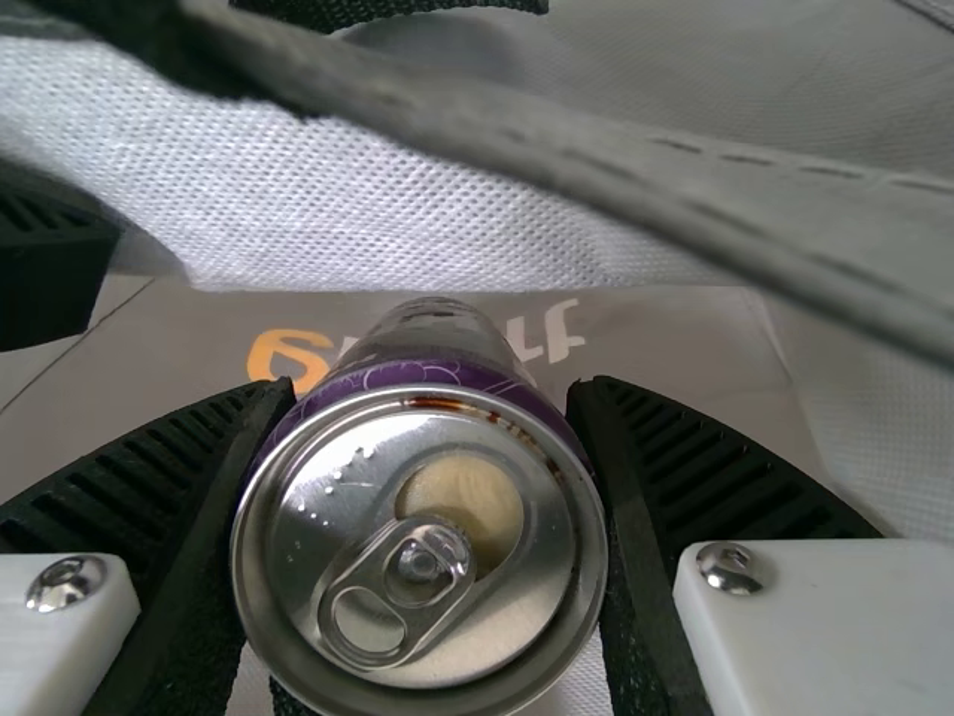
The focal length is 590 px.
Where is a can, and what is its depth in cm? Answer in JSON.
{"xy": [419, 533], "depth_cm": 8.1}
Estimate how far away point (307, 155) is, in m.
0.083
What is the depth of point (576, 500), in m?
0.085
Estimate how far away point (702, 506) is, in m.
0.080
